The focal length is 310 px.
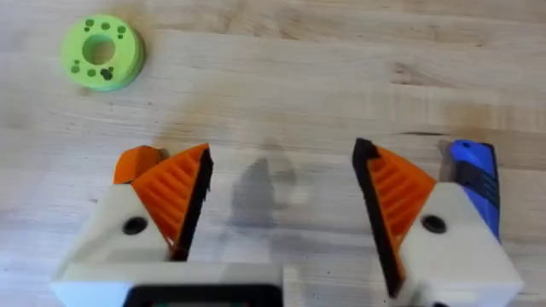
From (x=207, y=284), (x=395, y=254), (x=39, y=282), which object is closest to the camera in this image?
(x=207, y=284)

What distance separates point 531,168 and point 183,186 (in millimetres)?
400

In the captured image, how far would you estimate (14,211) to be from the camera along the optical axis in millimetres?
353

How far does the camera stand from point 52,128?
364 millimetres

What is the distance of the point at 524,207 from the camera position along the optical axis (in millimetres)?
359

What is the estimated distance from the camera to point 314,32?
382 mm

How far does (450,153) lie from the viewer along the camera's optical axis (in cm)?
36.6

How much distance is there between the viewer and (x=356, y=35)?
0.382 meters

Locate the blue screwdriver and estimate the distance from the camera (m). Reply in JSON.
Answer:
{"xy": [473, 166], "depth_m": 0.331}

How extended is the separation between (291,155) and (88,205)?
0.238 m

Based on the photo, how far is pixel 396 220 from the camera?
153 mm

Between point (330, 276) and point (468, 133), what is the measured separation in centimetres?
23.3

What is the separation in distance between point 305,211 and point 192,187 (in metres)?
0.212

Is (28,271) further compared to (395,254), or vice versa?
(28,271)

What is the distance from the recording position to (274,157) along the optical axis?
0.363 m

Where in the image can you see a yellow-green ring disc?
(101,52)

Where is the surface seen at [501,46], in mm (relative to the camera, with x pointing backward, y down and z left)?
(-382, -126, -275)

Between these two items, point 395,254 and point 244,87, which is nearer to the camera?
point 395,254

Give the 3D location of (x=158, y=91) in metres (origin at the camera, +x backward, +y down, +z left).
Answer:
(-0.371, -0.068, 0.141)
